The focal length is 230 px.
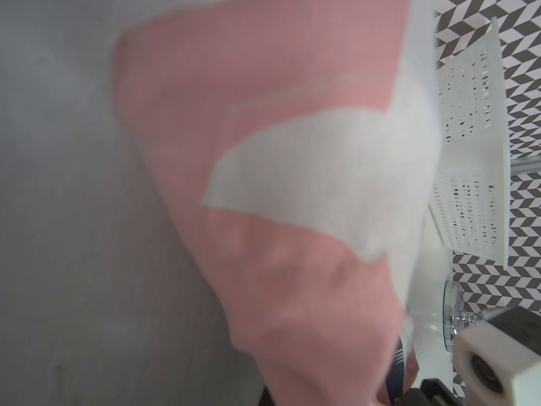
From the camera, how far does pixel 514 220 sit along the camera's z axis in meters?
0.58

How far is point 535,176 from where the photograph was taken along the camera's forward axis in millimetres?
565

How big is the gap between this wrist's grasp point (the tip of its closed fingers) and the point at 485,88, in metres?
0.39

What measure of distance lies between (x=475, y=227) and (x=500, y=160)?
16.0cm

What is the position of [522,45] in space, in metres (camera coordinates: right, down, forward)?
(0.400, -0.235, 0.341)

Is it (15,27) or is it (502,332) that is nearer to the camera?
(15,27)

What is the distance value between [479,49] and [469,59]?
0.046 ft

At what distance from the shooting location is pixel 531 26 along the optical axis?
319 mm

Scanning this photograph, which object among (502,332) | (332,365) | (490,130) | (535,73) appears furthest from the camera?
(535,73)

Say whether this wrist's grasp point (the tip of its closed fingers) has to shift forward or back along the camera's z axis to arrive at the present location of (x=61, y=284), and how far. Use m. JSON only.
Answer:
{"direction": "back", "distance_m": 0.032}

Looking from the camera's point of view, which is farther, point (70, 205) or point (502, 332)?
point (502, 332)

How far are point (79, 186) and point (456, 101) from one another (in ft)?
1.41

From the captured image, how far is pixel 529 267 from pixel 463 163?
542mm

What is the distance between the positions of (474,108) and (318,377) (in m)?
0.38

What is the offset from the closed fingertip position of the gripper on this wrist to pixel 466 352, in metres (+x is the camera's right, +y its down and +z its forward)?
(0.103, 0.024, 0.024)

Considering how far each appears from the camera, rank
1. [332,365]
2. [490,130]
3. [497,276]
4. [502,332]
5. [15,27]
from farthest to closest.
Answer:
[497,276] > [490,130] > [502,332] > [332,365] > [15,27]

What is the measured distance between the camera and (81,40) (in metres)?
0.07

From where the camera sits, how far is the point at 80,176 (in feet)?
0.21

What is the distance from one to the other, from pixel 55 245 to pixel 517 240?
2.947 feet

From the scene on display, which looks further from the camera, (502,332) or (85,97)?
(502,332)

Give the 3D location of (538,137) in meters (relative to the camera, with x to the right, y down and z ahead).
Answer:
(0.621, -0.143, 0.488)

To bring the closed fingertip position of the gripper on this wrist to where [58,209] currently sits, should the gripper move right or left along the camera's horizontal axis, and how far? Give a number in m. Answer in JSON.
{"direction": "left", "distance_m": 0.060}

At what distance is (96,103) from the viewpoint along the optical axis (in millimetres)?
68

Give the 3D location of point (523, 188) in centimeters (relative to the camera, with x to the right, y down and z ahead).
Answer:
(70.1, -3.8, 57.9)

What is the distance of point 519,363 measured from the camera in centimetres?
9.5

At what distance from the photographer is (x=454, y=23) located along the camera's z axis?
338mm

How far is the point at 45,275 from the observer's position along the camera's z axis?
5.8 centimetres
